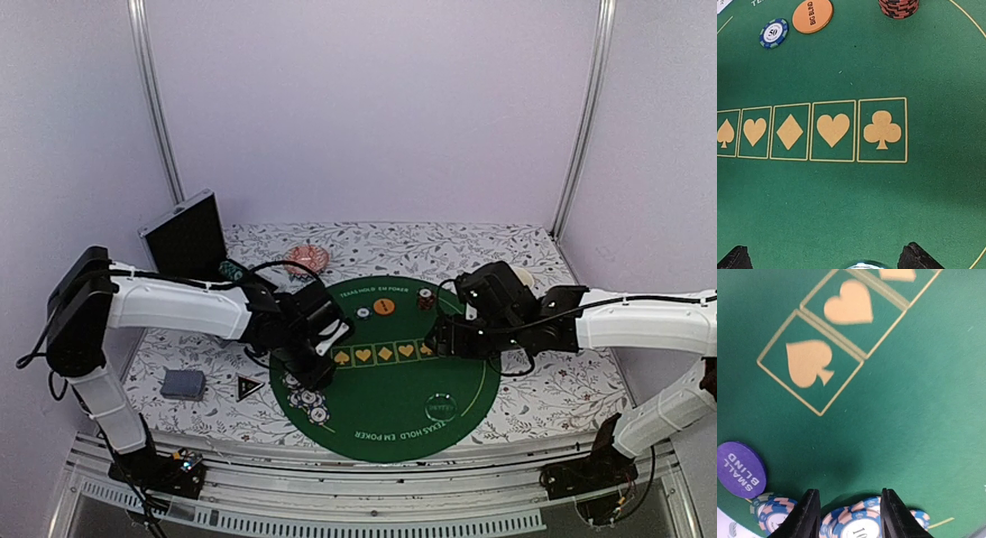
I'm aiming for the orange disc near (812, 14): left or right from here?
Looks like left.

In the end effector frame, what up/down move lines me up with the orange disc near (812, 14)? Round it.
10 cm up in the wrist view.

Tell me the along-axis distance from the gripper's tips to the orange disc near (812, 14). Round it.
I'd say 22 cm.

